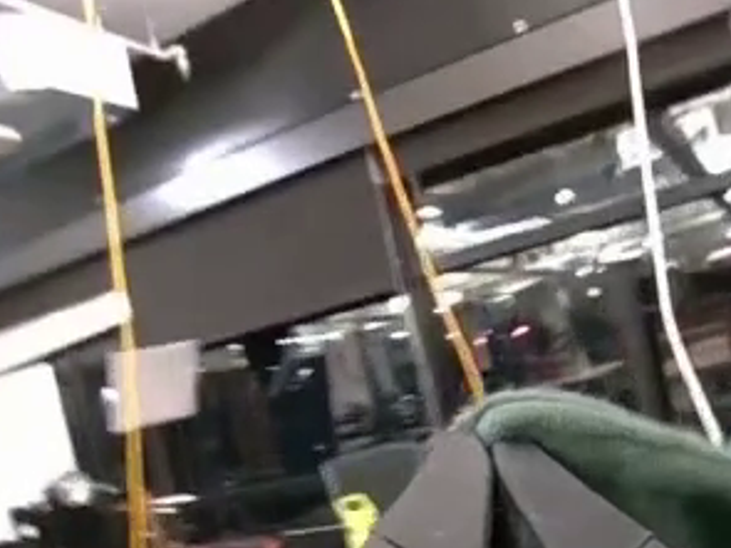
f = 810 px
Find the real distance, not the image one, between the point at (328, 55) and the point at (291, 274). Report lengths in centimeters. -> Straight line: 95.6 centimeters.
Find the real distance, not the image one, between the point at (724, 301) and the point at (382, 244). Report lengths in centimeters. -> Straight line: 140.0 centimeters.
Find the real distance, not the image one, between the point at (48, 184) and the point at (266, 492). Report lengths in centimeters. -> Straight line: 191.3 centimeters.
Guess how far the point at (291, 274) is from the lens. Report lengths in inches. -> About 142.9 inches from the camera.
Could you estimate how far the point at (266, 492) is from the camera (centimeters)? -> Approximately 370.9 centimeters.
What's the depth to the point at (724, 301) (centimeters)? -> The camera is 309.2 centimeters from the point at (724, 301).
